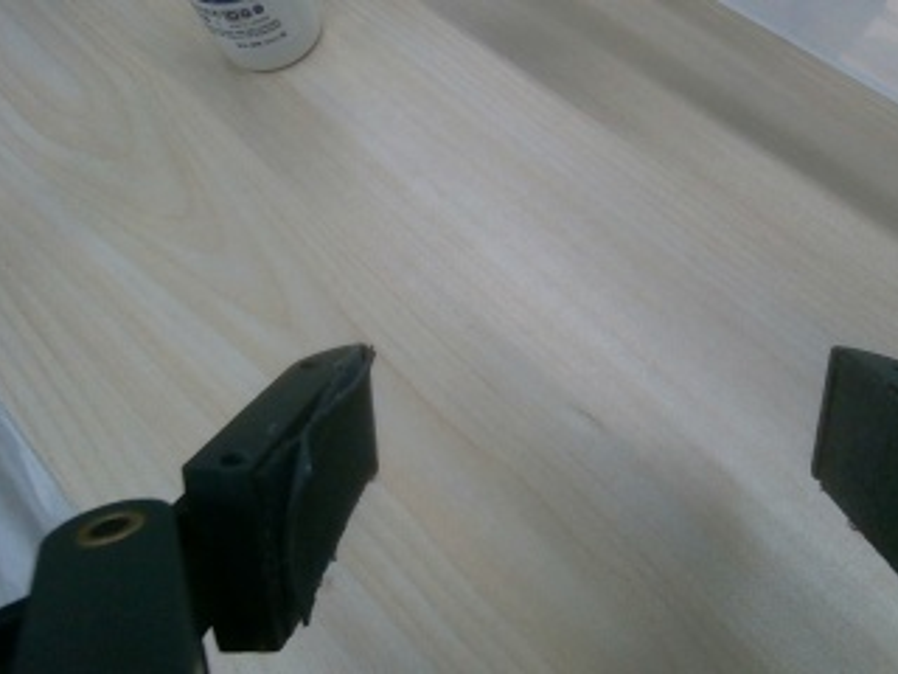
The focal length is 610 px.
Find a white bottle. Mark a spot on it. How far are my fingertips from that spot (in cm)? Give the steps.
Where the fingertips would meet: pixel (586, 372), depth ≈ 11.2 cm
White bottle: pixel (265, 32), depth ≈ 16.7 cm
Forward = object depth − fingertip depth = 16.7 − 11.2 = 5.5 cm
Right of the fingertips ≈ -8.4 cm
Down from the fingertips ≈ -9.0 cm
Total distance = √(forward² + right² + down²) = √(5.5² + (-8.4)² + (-9.0)²) = 13.5 cm
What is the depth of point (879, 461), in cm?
8.2
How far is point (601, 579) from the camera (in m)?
0.126
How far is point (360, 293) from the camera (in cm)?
15.3
